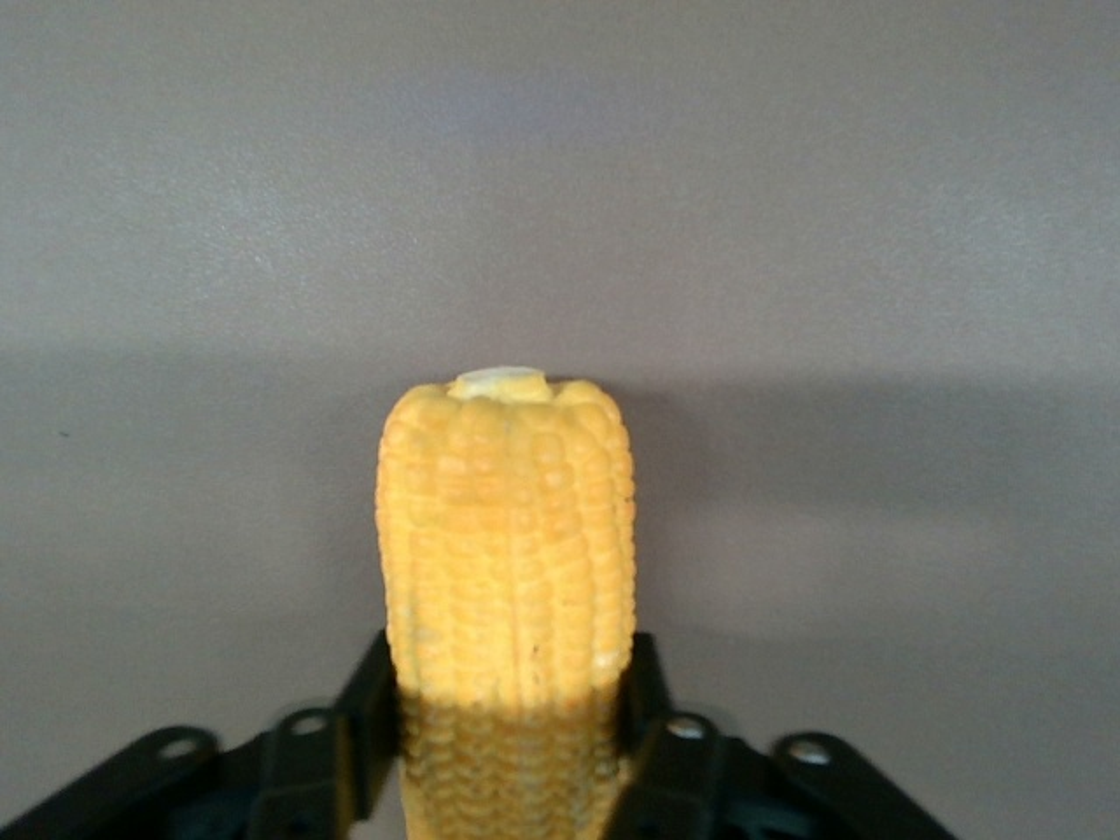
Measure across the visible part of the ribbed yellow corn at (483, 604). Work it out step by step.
Actual size: about 4.8 cm
Edge pixels: (387, 606), (634, 601)
Size in pixels = sqrt((634 - 387)^2 + (606 - 601)^2) = 247 px
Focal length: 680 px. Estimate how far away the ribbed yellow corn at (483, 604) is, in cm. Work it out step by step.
Depth = focal length * actual size / size in pixels = 680 * 4.8 / 247 = 13.2 cm
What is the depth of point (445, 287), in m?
0.154
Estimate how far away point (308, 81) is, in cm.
14.8
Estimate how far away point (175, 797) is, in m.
0.099
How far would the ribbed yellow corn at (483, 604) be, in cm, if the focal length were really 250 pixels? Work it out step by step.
Depth = focal length * actual size / size in pixels = 250 * 4.8 / 247 = 4.9 cm
